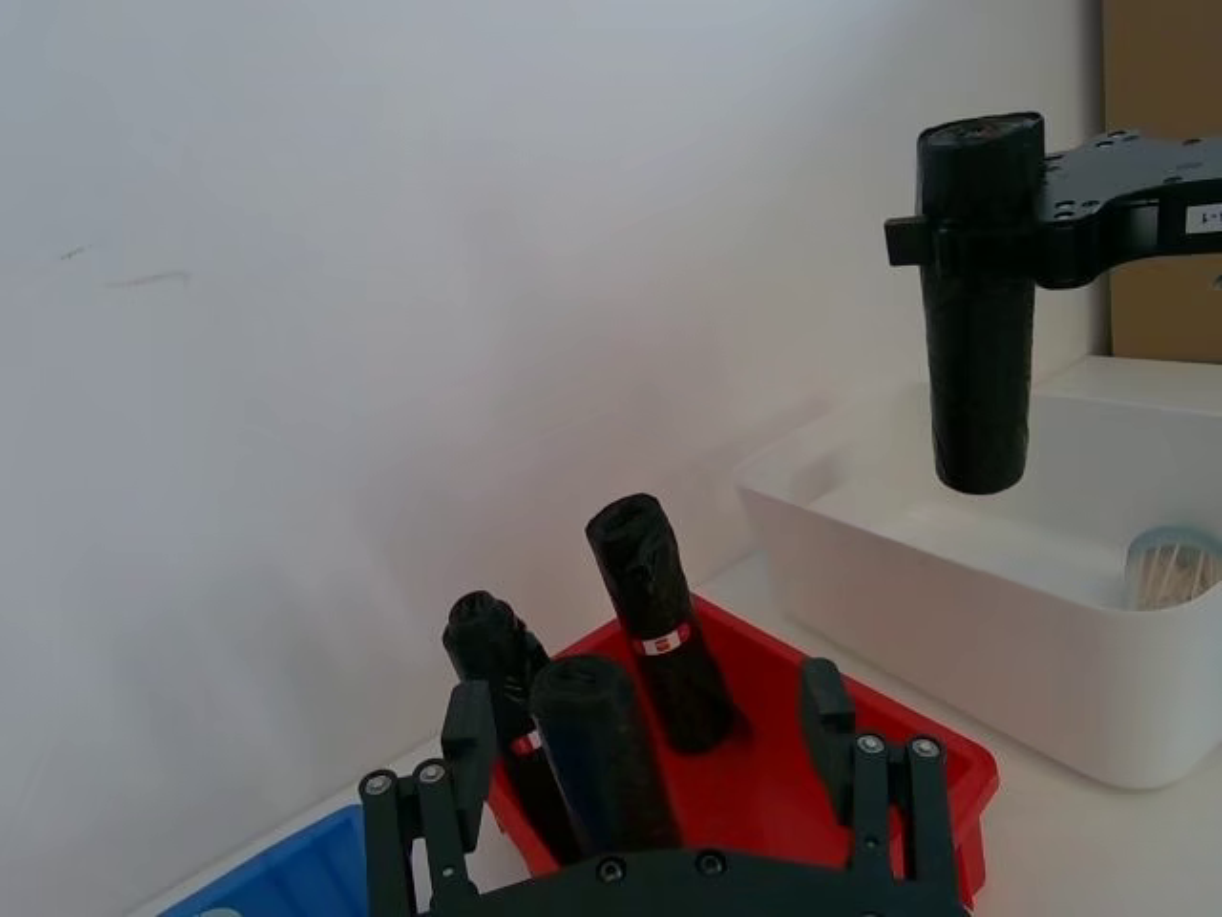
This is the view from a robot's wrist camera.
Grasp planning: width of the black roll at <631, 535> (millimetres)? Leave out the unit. 37
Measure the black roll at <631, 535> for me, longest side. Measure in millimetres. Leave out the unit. 157
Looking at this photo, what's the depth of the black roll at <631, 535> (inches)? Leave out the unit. 15.4
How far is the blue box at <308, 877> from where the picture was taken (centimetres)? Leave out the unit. 38.2
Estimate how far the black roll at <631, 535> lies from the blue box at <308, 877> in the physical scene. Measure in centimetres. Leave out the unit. 24.1
